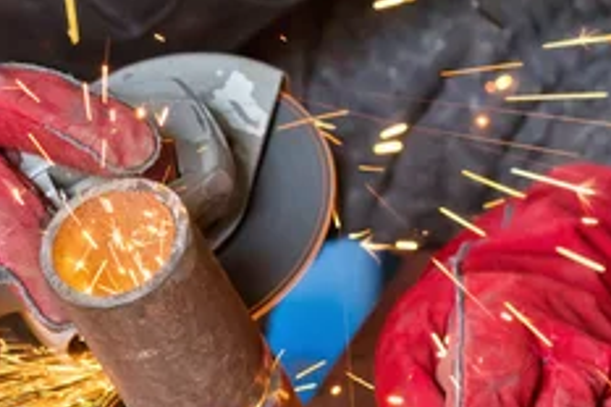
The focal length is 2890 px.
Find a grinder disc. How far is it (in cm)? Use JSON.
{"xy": [284, 211], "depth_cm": 114.7}
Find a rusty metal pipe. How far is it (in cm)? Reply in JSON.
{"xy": [200, 379], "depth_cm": 103.6}
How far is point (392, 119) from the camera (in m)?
1.52
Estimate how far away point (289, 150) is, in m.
1.15
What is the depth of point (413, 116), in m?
1.52
